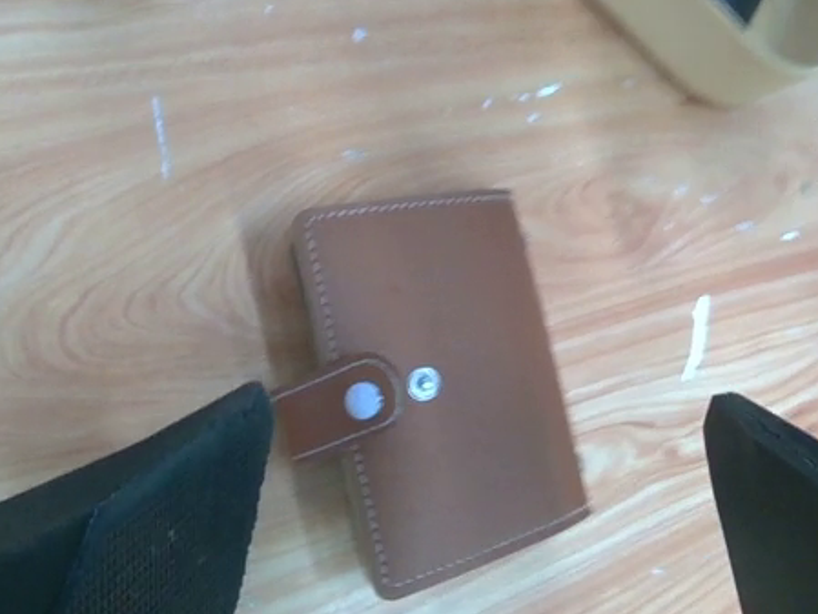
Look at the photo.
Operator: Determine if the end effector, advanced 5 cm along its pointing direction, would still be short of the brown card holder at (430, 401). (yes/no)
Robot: no
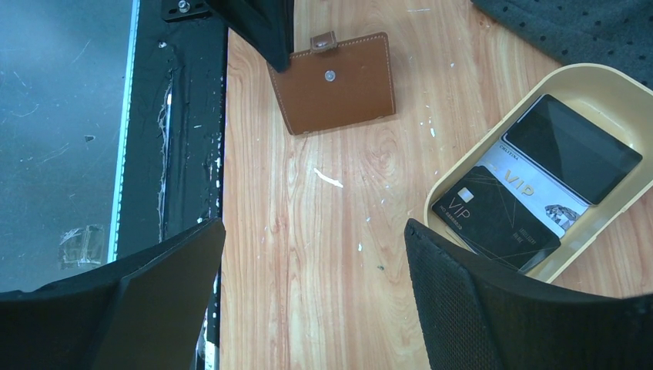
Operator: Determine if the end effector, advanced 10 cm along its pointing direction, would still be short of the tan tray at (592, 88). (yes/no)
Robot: yes
